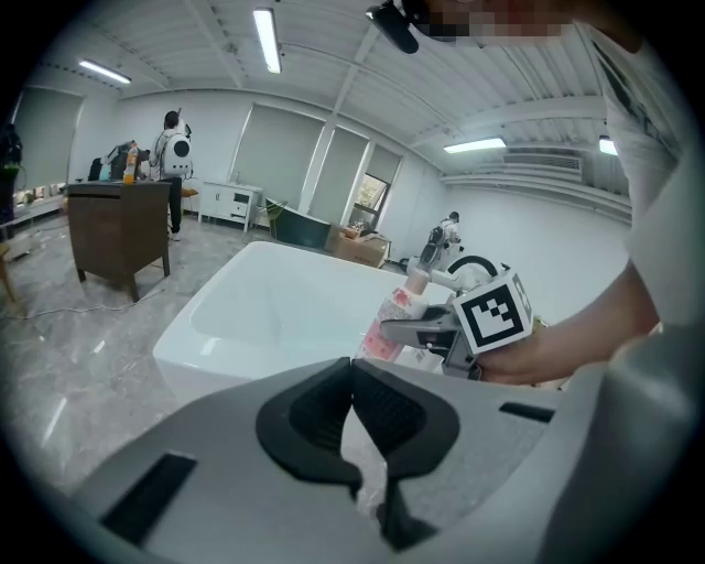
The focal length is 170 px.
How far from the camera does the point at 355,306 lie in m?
1.001

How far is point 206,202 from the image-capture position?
2.292m

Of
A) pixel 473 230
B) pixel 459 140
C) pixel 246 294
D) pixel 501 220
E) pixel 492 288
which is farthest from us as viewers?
pixel 473 230

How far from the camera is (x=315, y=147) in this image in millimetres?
2903

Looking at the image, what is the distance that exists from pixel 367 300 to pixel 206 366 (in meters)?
0.884

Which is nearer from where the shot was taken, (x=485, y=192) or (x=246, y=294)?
(x=246, y=294)

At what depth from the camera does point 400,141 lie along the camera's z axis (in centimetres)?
297.4

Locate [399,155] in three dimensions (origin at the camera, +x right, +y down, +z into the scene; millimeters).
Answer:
(1153, -2947, 3389)

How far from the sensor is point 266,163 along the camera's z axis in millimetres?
2788

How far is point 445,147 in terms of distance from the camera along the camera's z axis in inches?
90.78

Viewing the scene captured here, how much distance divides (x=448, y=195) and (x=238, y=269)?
16.598 feet

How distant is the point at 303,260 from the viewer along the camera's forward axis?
89.8 cm

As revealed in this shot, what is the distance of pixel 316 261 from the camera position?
93.0cm

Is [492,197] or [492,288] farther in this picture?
[492,197]

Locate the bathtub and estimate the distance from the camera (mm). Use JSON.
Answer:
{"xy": [275, 315], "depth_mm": 873}

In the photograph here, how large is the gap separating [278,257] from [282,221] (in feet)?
7.326

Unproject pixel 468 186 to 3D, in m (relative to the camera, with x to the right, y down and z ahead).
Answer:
(2.882, -2.253, 3.281)

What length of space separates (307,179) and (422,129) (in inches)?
101.38
